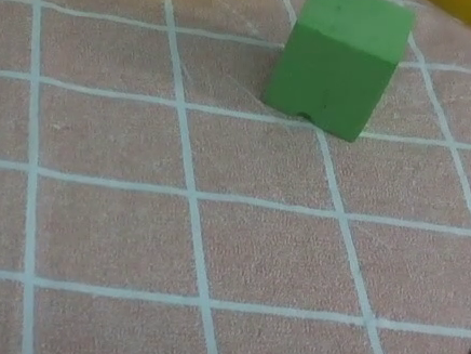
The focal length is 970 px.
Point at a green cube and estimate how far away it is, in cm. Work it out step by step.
Location: (338, 59)
Endpoints: (290, 34), (389, 81)
Apparent size = √((389 - 290)² + (81 - 34)²) = 110 px
True size ≈ 3.4 cm
Distance from the camera = focal length · true size / apparent size = 970 · 3.4 / 110 = 30.0 cm
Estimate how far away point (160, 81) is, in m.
0.316
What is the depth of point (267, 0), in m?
0.366
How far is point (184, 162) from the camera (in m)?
0.292
